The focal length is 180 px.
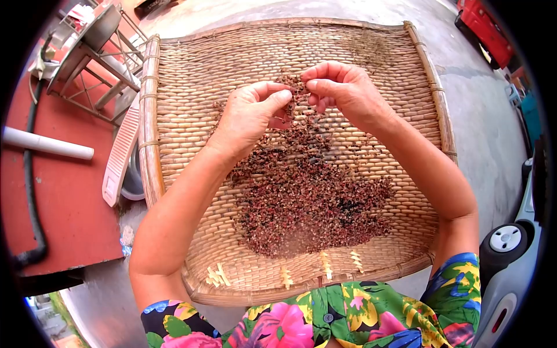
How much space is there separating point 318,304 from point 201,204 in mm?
217

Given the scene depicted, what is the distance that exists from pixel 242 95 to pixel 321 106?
0.335ft

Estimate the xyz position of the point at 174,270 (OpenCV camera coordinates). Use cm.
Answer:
(-13.6, 12.2, 19.5)

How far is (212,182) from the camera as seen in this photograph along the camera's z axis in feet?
0.64

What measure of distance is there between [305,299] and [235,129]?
25.2 cm

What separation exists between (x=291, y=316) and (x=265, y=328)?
4.2cm

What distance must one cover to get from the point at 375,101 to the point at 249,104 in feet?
0.46

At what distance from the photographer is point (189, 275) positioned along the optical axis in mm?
251

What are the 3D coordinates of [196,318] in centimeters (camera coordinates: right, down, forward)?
(-10.1, 17.9, 16.6)

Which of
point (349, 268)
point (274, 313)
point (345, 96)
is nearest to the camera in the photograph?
point (345, 96)

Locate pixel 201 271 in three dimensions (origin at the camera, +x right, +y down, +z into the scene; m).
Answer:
(-0.141, 0.175, 0.294)

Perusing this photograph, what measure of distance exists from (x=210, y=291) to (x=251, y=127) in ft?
0.93

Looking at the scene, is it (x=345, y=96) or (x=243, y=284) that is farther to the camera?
(x=243, y=284)

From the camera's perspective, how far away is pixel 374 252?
32.6 centimetres

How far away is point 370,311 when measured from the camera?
0.17 meters

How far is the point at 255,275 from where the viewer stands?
1.101 ft

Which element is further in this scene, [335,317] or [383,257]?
[383,257]

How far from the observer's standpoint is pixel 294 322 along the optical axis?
0.618 feet

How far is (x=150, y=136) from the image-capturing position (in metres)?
0.23

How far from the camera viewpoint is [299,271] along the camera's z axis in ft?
1.02

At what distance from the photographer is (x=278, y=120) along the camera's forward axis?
238 mm

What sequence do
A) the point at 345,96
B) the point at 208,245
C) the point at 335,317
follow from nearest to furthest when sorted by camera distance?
the point at 345,96 → the point at 335,317 → the point at 208,245
